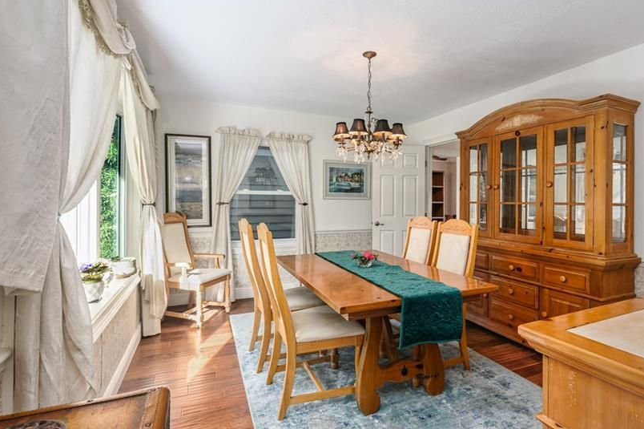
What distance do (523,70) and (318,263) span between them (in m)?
2.56

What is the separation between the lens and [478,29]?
2415mm

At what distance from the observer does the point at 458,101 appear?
407 cm

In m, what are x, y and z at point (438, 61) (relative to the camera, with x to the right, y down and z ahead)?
(1.02, -1.32, 2.97)

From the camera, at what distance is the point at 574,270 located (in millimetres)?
2475

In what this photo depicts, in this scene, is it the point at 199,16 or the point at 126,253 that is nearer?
the point at 199,16

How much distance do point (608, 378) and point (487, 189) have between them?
9.27 ft

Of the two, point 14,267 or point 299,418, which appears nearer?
point 14,267

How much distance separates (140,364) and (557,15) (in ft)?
12.7

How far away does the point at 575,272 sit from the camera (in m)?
2.47

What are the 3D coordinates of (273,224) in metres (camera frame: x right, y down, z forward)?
(-0.65, 0.14, 4.88)

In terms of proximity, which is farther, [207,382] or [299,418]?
[207,382]

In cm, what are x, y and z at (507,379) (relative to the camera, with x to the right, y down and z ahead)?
(129, 115, 227)

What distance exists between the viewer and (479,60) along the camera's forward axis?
2920mm

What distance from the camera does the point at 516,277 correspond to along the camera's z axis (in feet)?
9.63

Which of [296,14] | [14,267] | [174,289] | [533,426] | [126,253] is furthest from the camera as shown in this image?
[174,289]

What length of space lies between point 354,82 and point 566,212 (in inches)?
89.8

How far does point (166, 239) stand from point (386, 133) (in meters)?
2.72

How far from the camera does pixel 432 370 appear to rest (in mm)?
2138

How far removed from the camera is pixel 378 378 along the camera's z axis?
202cm

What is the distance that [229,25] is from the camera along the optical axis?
2.55 metres

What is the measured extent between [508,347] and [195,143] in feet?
13.4

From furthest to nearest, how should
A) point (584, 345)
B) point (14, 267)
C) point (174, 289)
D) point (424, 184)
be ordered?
point (424, 184) → point (174, 289) → point (14, 267) → point (584, 345)
